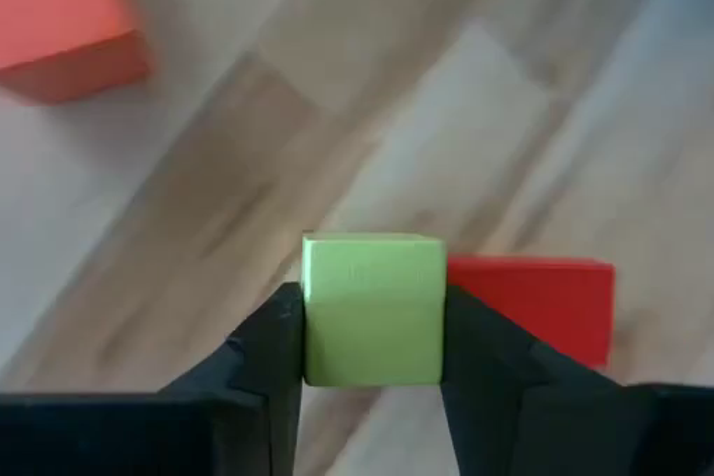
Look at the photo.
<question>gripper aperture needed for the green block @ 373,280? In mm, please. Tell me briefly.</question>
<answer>For the green block @ 373,280, the width is 28 millimetres.</answer>
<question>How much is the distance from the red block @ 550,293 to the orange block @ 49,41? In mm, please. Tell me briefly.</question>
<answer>Measured point to point, the red block @ 550,293 and the orange block @ 49,41 are 128 millimetres apart.</answer>
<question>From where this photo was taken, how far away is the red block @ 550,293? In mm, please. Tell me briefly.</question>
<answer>The red block @ 550,293 is at a depth of 122 millimetres.</answer>
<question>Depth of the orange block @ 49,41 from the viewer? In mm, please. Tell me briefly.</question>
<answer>Seen from the camera, the orange block @ 49,41 lies at a depth of 81 millimetres.</answer>
